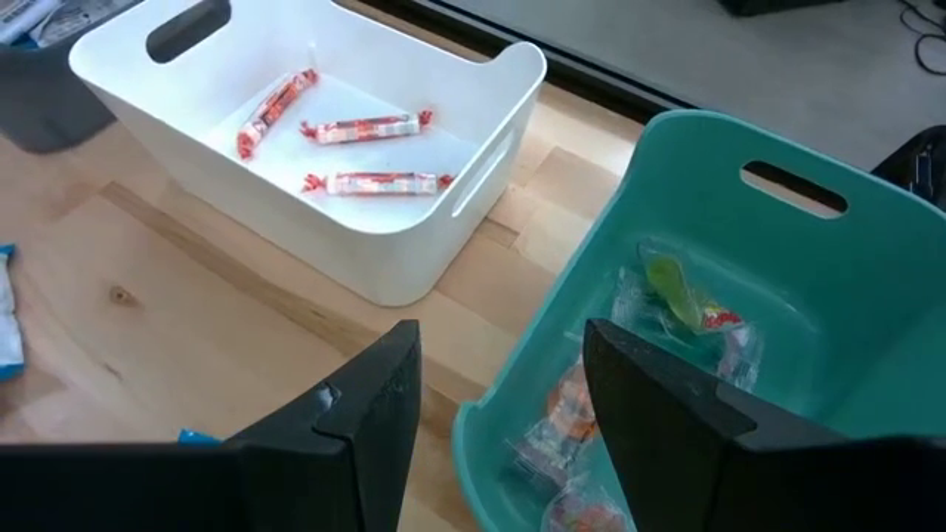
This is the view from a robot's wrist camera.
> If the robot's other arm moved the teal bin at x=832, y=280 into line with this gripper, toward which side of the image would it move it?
left
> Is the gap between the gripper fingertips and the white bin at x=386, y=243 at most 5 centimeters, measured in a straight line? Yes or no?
no
